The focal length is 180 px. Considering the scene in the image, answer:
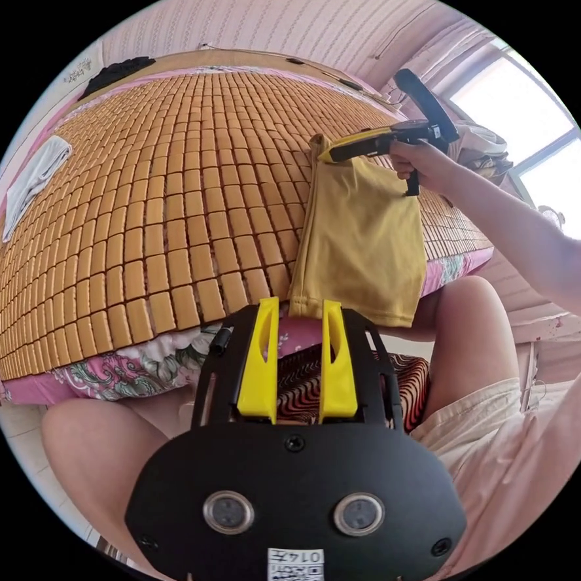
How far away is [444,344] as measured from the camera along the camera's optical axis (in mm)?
300

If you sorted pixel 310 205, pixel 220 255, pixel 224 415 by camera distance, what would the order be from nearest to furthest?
pixel 224 415 < pixel 220 255 < pixel 310 205

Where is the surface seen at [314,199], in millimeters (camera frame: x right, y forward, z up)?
(34, 252, 136)

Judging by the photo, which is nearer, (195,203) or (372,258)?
(195,203)

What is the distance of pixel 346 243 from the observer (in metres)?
0.250

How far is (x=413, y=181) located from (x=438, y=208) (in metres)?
0.344

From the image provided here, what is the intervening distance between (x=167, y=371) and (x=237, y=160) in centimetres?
30.3

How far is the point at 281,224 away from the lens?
233mm

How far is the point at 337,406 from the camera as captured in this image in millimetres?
58

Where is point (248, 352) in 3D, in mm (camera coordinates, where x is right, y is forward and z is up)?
(-20, 81, -28)

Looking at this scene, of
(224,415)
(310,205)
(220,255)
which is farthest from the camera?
(310,205)

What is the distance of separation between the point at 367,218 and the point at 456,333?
0.306 metres

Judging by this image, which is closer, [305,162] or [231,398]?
[231,398]

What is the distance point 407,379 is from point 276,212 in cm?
34.0

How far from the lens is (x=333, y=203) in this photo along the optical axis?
10.27 inches

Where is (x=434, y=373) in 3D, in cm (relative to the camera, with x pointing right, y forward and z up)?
(29.4, 28.0, -17.0)

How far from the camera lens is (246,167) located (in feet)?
0.789

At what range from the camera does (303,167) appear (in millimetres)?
276

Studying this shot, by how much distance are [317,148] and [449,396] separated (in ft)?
1.673

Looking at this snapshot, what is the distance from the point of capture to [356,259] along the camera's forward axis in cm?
24.8

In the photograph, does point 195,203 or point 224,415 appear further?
point 195,203

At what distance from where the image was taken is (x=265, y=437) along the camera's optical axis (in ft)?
0.148

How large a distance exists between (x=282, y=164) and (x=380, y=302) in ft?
0.883
